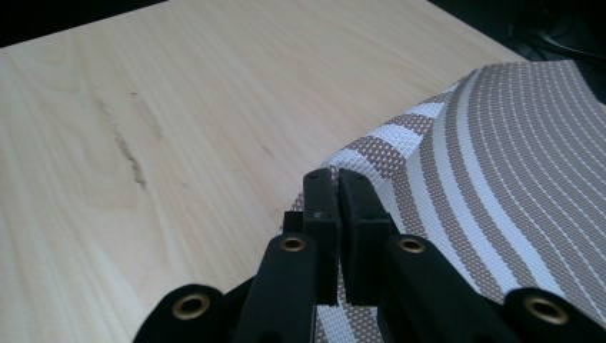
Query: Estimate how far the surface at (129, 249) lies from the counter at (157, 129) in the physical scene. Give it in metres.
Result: approximately 0.089 metres
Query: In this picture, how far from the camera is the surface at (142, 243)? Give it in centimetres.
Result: approximately 17.8 centimetres
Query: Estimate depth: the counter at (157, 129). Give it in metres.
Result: approximately 0.224 metres
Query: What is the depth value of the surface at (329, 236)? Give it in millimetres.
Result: approximately 77 millimetres
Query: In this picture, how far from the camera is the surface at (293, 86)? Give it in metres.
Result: approximately 0.253 metres
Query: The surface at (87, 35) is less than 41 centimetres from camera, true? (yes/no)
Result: yes
